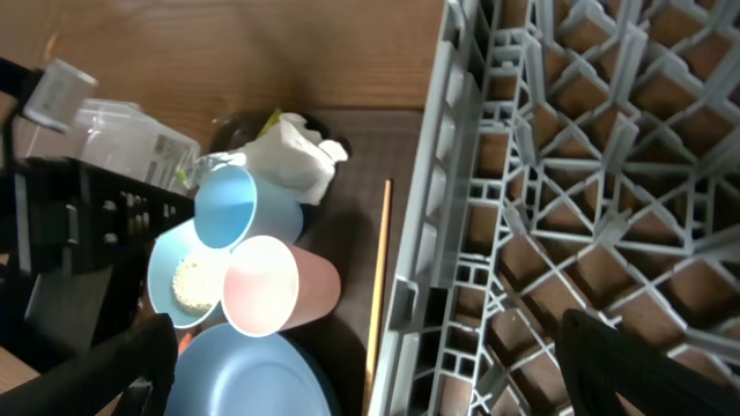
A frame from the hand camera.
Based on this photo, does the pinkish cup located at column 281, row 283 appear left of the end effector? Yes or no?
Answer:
yes
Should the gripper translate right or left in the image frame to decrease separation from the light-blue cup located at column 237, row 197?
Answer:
left
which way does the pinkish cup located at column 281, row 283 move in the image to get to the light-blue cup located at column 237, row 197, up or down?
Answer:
up
